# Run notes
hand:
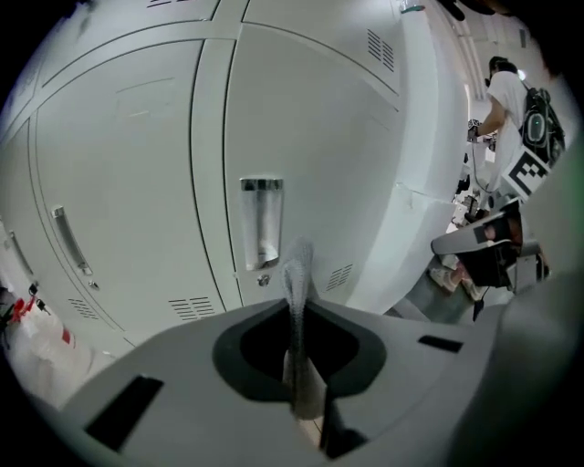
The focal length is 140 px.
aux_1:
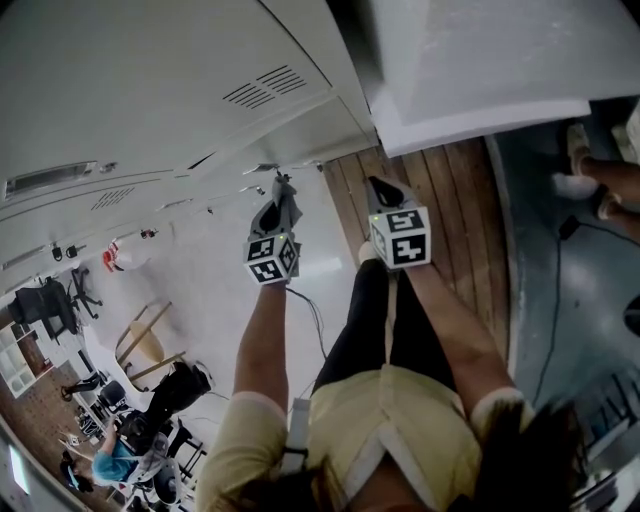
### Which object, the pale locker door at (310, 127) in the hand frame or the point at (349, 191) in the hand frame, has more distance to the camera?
the point at (349, 191) in the hand frame

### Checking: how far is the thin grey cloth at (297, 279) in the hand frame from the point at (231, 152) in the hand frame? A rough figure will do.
11 centimeters

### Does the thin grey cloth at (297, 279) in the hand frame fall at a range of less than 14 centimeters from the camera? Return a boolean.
true

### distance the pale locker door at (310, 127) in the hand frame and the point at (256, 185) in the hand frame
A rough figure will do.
8 centimeters

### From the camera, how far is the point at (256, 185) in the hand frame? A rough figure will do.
12 centimeters

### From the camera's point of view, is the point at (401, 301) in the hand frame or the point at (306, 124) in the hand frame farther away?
the point at (401, 301) in the hand frame

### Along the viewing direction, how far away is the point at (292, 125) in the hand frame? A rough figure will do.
11 centimeters

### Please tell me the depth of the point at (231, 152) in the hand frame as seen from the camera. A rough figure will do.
10 centimeters

